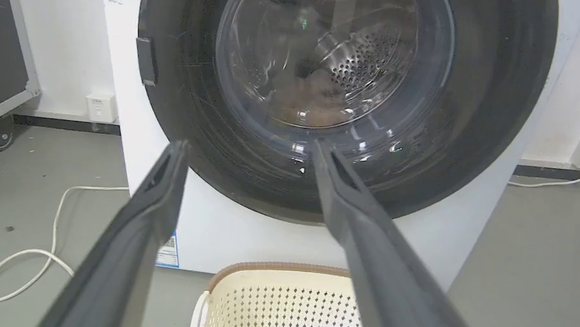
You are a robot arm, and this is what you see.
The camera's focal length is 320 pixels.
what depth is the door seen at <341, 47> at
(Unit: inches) Its depth is about 17.4 inches.
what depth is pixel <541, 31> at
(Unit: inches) Its depth is about 13.7 inches.
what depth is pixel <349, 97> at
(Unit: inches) Its depth is about 18.9 inches.
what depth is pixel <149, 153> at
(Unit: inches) Its depth is about 19.4 inches.
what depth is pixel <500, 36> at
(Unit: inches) Its depth is about 14.2 inches.
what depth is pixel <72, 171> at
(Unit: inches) Its depth is about 35.6 inches.
